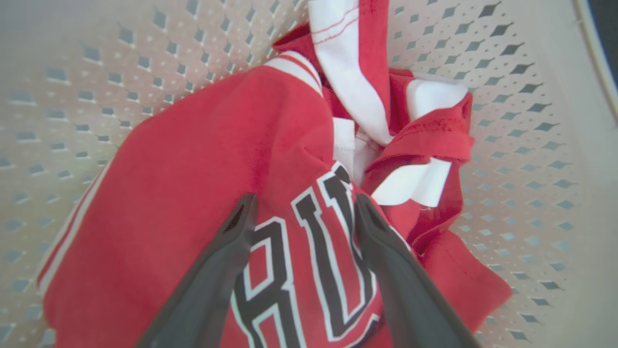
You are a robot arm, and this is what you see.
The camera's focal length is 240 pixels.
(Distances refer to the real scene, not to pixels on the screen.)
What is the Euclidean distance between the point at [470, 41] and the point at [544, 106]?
53 millimeters
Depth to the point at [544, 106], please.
122 millimeters
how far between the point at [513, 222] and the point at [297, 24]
183 millimeters
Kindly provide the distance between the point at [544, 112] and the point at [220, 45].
173 millimeters
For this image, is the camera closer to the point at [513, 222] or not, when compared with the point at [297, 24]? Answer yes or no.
no
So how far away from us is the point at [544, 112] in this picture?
123 millimeters
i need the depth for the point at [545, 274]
131 millimeters
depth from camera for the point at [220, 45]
113 millimeters
